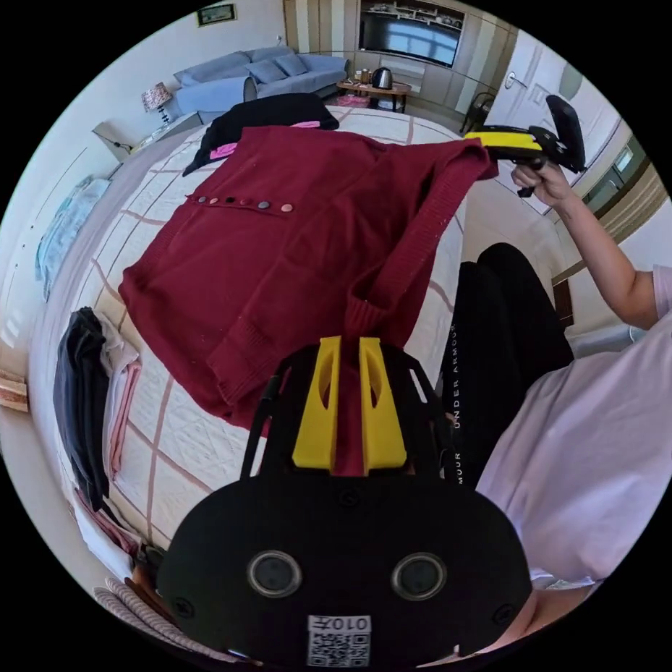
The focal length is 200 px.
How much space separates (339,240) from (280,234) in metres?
0.089

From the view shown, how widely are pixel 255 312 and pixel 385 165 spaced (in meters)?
0.342

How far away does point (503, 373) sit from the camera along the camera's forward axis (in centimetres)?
28.4

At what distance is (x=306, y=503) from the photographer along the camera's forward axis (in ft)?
0.143

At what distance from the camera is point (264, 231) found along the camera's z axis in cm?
26.5

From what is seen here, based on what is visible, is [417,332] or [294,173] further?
[294,173]

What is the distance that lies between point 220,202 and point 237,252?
14.5cm

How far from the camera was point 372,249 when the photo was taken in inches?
9.64

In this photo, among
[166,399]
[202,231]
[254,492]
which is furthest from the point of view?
[202,231]

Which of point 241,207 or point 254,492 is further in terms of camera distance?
point 241,207

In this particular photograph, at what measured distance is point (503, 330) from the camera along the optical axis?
0.305 m

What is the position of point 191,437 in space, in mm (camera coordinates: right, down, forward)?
(-193, 132, 207)

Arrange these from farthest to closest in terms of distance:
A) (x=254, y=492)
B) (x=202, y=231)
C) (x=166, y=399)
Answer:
(x=202, y=231) > (x=166, y=399) > (x=254, y=492)

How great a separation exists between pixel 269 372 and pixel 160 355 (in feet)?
0.597

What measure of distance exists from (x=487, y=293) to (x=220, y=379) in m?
0.473

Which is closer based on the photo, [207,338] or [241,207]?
[207,338]

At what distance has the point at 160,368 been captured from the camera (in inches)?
9.18

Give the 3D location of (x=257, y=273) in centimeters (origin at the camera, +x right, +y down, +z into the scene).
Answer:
(-10.4, -8.3, 25.0)

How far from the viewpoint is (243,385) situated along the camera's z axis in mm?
194

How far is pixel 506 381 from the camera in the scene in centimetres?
27.6

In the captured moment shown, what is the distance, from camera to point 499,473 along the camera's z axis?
0.688 ft

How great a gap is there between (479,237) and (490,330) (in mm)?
1019

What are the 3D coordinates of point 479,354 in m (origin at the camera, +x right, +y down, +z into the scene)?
(0.264, 0.032, 0.314)
